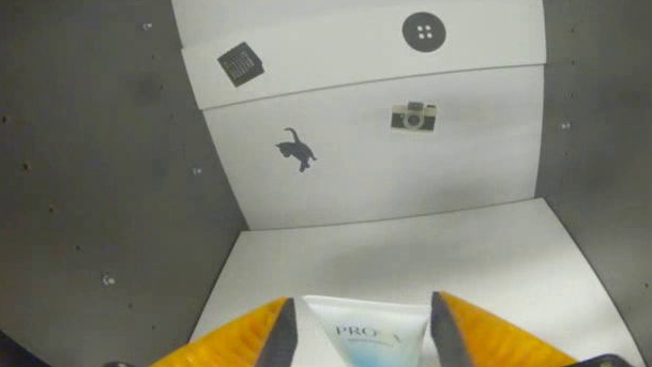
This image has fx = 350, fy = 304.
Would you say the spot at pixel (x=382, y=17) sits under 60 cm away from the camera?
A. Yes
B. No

A

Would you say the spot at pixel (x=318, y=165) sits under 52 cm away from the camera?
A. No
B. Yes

B

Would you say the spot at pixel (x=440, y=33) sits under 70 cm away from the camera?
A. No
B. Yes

B

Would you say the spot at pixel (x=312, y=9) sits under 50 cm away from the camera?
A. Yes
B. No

A

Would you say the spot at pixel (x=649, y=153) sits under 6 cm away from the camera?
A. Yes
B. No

B

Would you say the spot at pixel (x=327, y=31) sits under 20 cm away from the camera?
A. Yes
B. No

B

